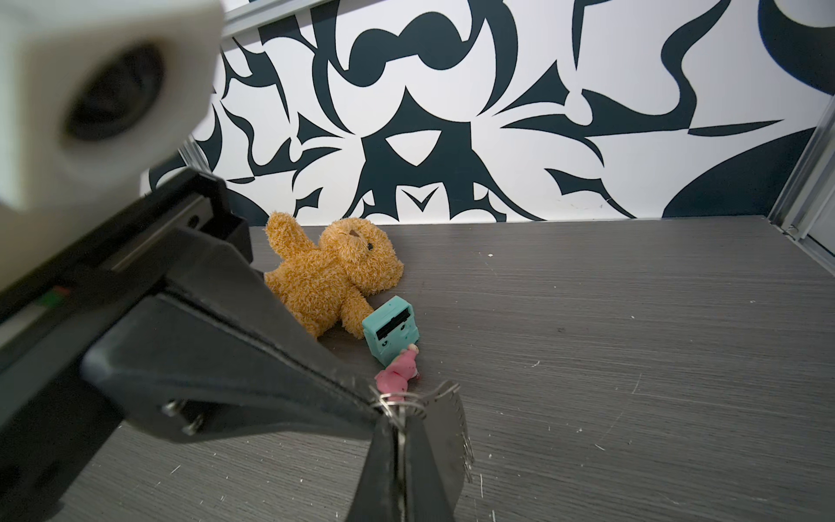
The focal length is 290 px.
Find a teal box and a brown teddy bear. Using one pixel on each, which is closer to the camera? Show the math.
Teal box: pixel (389, 327), depth ~ 35.4 cm
Brown teddy bear: pixel (323, 281), depth ~ 41.6 cm
Compare the depths: 35.4 < 41.6
Closer: teal box
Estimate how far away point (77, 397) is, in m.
0.07
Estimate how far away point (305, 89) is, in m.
0.61
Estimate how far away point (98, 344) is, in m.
0.07
